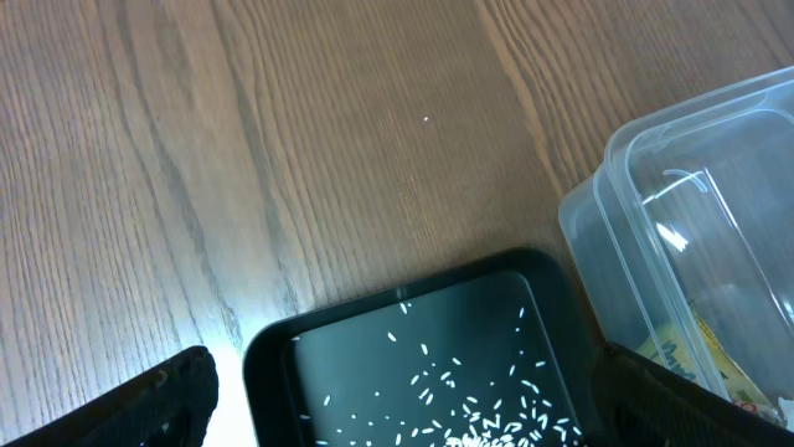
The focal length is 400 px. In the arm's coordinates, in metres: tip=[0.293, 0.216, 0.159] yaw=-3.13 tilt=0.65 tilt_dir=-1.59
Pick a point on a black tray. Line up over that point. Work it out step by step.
Black tray: at (326, 354)
Where the gripper would land: (391, 328)
Error right in the picture ≈ -0.041 m
Error up in the picture ≈ -0.018 m
Picture right, in the arm's axes = (cos(yaw), sin(yaw)) = (cos(-3.13), sin(-3.13)) = (-1.000, -0.012)
Picture up, in the arm's axes = (-sin(yaw), cos(yaw)) = (0.012, -1.000)
Move = error right * picture right + error up * picture up = -0.041 * (-1.000, -0.012) + (-0.018) * (0.012, -1.000) = (0.041, 0.018) m
Target = tip + move = (0.293, 0.216) + (0.041, 0.018) = (0.334, 0.234) m
Distance to move = sqrt(0.041^2 + 0.018^2) = 0.045 m
Lined up to begin with (within 0.02 m)? 0.045 >= 0.02, so no
